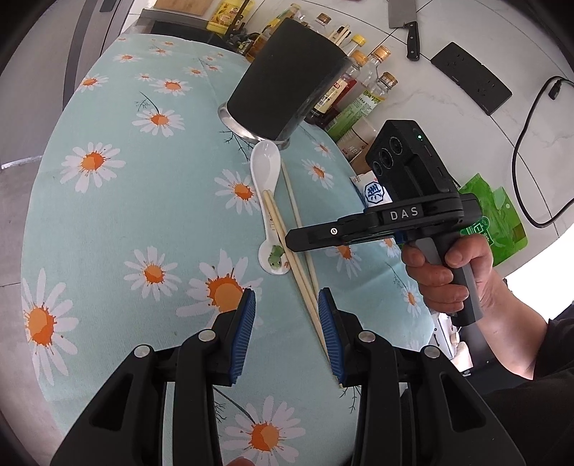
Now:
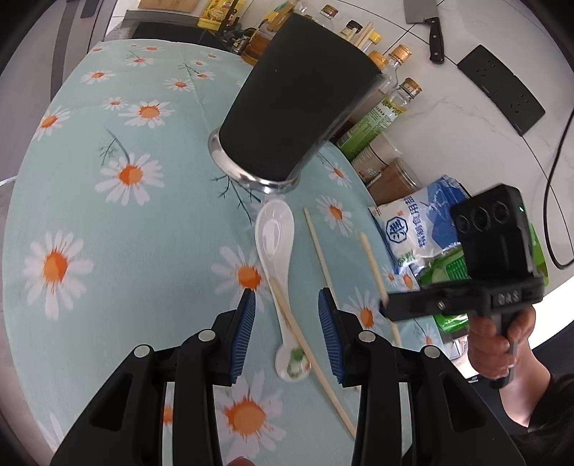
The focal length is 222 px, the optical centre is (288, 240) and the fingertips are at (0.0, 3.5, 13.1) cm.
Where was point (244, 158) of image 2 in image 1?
[245, 120]
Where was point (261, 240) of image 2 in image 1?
[255, 167]
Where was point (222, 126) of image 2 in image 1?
[229, 100]
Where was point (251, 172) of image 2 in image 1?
[251, 131]
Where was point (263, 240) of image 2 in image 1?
[256, 167]
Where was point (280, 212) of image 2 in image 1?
[270, 150]
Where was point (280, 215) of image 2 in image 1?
[269, 152]
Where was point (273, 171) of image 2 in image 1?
[268, 132]
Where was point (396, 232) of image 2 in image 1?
[373, 194]
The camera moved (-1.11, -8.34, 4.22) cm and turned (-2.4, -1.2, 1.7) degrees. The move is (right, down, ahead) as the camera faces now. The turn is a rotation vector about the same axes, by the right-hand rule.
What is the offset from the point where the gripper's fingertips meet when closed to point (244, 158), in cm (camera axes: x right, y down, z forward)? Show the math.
Same point in image 1: (245, 120)
Lens distortion: too large to triangulate
Estimated depth ≈ 20.2 cm
Right of the camera ≈ -4.3 cm
Down from the camera ≈ -7.9 cm
Offset = (right, down, depth) - fingertips = (-4.3, -7.9, 20.2) - (0.0, 3.5, 13.1) = (-4.3, -11.4, 7.1) cm
Is that point where the fingertips would close? no
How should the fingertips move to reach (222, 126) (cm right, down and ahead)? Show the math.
Same point in image 1: (229, 100)
Lens distortion: too large to triangulate
Estimated depth ≈ 20.6 cm
Right of the camera ≈ -7.0 cm
Down from the camera ≈ -12.0 cm
Offset = (right, down, depth) - fingertips = (-7.0, -12.0, 20.6) - (0.0, 3.5, 13.1) = (-7.0, -15.5, 7.5) cm
Is that point where the fingertips would close? no
